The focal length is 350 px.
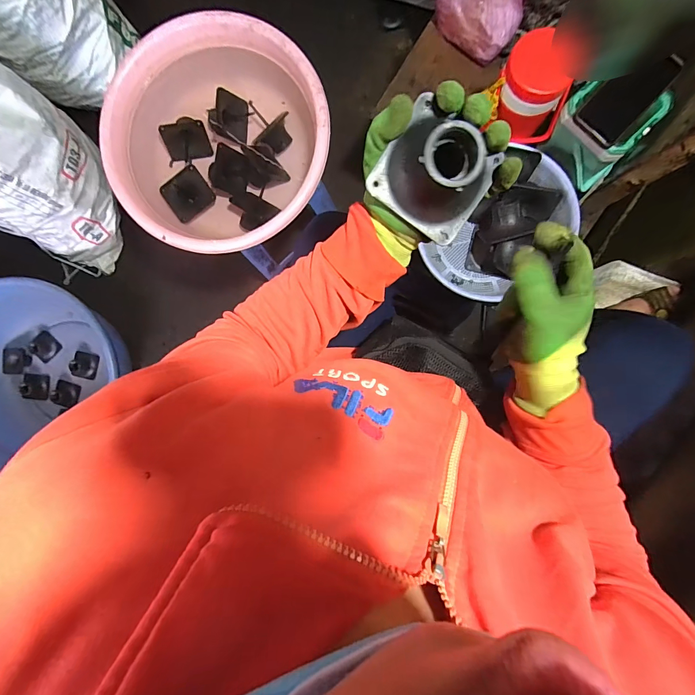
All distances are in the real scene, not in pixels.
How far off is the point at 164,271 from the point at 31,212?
37.9 cm

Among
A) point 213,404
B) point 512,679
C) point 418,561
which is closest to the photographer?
point 512,679

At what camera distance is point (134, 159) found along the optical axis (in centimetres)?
69.6

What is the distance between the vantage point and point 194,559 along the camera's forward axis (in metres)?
0.125

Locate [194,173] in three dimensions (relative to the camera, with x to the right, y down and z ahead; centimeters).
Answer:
(-32.0, -36.5, 72.7)

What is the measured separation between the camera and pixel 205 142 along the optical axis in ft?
2.411

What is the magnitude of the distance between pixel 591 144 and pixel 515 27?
0.310m

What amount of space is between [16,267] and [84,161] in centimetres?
96.4

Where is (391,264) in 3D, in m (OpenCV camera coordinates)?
(0.042, -0.079, 0.333)

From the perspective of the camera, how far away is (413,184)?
29.8cm

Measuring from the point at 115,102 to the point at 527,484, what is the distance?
35.66 inches

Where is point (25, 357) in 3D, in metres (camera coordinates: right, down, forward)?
(-1.179, 0.037, 1.267)

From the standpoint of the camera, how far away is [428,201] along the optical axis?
11.86 inches

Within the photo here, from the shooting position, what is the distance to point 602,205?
3.570 ft

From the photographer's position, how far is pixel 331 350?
497mm

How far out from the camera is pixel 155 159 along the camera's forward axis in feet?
2.375

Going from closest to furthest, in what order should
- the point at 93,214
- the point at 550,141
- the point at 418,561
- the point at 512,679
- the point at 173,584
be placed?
the point at 512,679, the point at 173,584, the point at 418,561, the point at 550,141, the point at 93,214

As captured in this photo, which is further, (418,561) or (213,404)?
(213,404)

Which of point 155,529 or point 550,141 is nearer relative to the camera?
point 155,529

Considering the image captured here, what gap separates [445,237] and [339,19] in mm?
1471

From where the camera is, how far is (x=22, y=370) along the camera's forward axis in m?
1.282

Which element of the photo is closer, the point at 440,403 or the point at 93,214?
the point at 440,403

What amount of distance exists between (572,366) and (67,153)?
1304 millimetres
